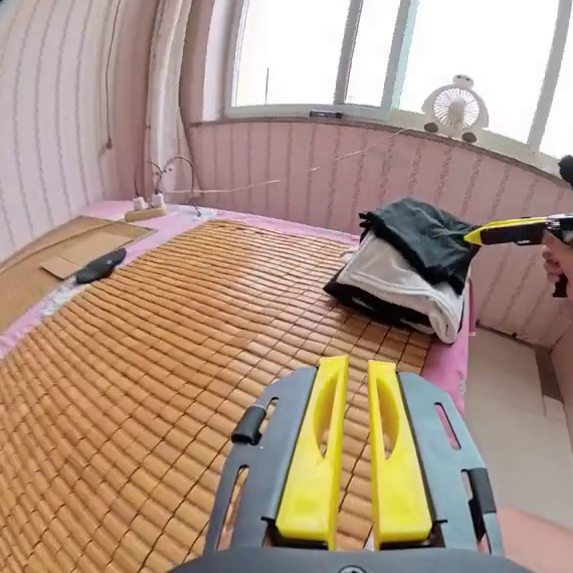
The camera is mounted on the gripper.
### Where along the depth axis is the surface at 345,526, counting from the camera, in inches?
9.7 inches.

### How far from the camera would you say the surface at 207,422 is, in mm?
402 millimeters.

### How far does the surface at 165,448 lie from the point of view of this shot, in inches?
14.3 inches.

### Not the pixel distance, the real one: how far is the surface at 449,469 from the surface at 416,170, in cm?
144.4 centimeters.

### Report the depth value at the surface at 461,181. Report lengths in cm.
113.2 centimeters.

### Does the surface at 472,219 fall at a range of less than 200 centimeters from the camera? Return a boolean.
True

